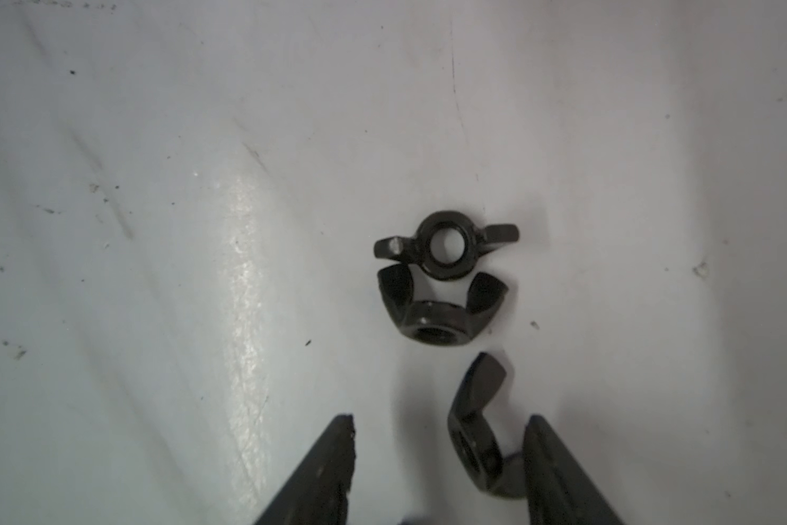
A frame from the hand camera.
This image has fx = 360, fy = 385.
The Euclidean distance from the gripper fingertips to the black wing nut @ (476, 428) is 10 mm.
